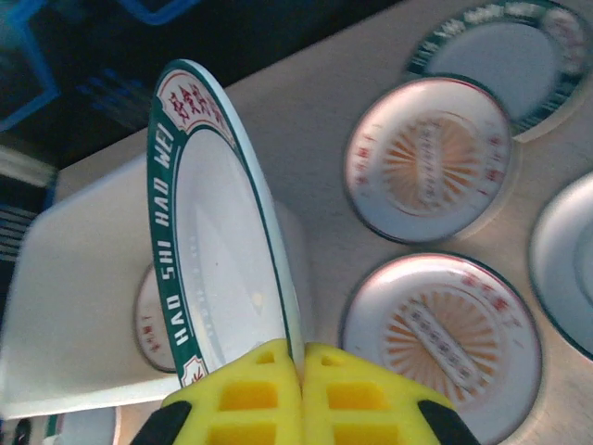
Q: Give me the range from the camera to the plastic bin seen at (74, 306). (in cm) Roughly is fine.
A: 47 cm
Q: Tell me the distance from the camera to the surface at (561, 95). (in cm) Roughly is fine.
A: 34 cm
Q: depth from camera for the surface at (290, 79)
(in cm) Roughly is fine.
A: 55 cm
